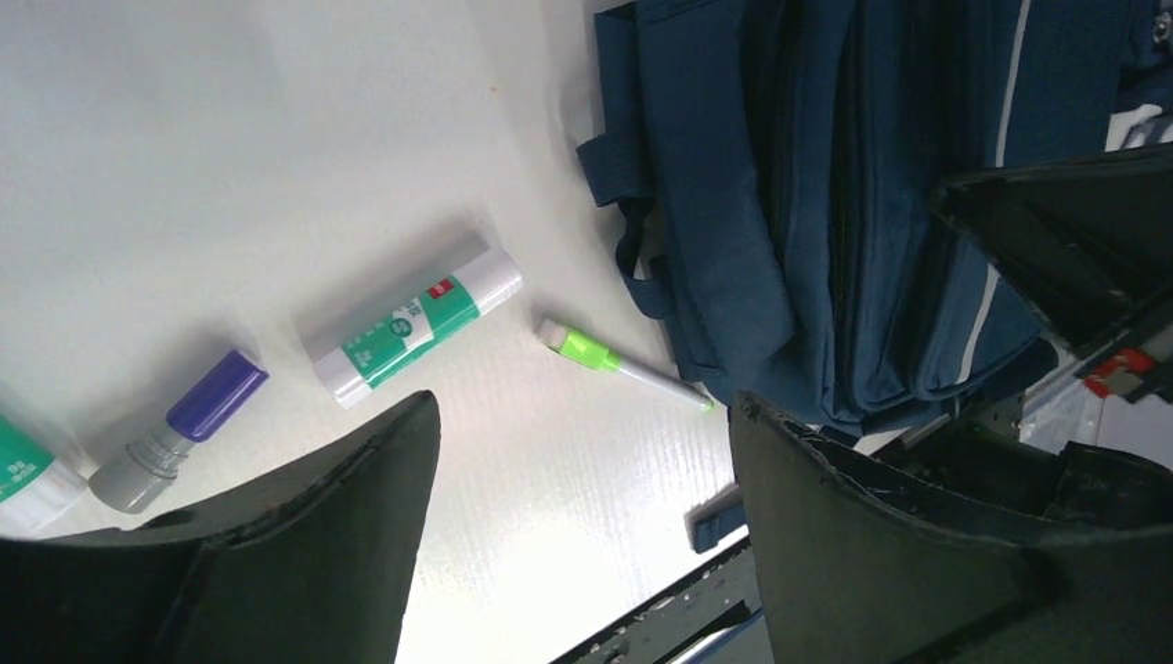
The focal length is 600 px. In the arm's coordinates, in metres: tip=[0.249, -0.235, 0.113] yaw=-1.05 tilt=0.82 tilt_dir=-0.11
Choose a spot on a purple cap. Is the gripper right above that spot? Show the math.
Purple cap: at (219, 394)
Where the gripper would land: (460, 333)
Offset right in the picture ≈ -0.080 m
Offset up in the picture ≈ -0.011 m
Picture right, in the arm's axes = (cos(yaw), sin(yaw)) = (cos(-1.05), sin(-1.05)) = (0.498, -0.867)
Picture up, in the arm's axes = (-sin(yaw), cos(yaw)) = (0.867, 0.498)
Move = offset right × picture right + offset up × picture up = -0.080 × (0.498, -0.867) + (-0.011) × (0.867, 0.498) = (-0.049, 0.064) m
New position = tip + move = (0.249, -0.235) + (-0.049, 0.064) = (0.200, -0.171) m
Length of the move = √((-0.049)² + 0.064²) = 0.081 m
Lined up (within 0.02 m)? 0.081 ≥ 0.02, so no
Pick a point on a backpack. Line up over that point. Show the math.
Backpack: at (830, 208)
Where the gripper would land: (460, 333)
Offset right in the picture ≈ 0.135 m
Offset up in the picture ≈ 0.044 m
Picture right, in the arm's axes = (cos(yaw), sin(yaw)) = (cos(-1.05), sin(-1.05)) = (0.498, -0.867)
Picture up, in the arm's axes = (-sin(yaw), cos(yaw)) = (0.867, 0.498)
Move = offset right × picture right + offset up × picture up = 0.135 × (0.498, -0.867) + 0.044 × (0.867, 0.498) = (0.105, -0.095) m
New position = tip + move = (0.249, -0.235) + (0.105, -0.095) = (0.354, -0.330) m
Length of the move = √(0.105² + (-0.095)²) = 0.142 m
Lined up to begin with (within 0.02 m)? 0.142 ≥ 0.02, so no
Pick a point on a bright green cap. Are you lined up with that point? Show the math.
Bright green cap: at (623, 367)
Where the gripper would land: (460, 333)
Offset right in the picture ≈ 0.082 m
Offset up in the picture ≈ -0.031 m
Picture right, in the arm's axes = (cos(yaw), sin(yaw)) = (cos(-1.05), sin(-1.05)) = (0.498, -0.867)
Picture up, in the arm's axes = (-sin(yaw), cos(yaw)) = (0.867, 0.498)
Move = offset right × picture right + offset up × picture up = 0.082 × (0.498, -0.867) + (-0.031) × (0.867, 0.498) = (0.014, -0.087) m
New position = tip + move = (0.249, -0.235) + (0.014, -0.087) = (0.263, -0.322) m
Length of the move = √(0.014² + (-0.087)²) = 0.088 m
Lined up (within 0.02 m)? 0.088 ≥ 0.02, so no
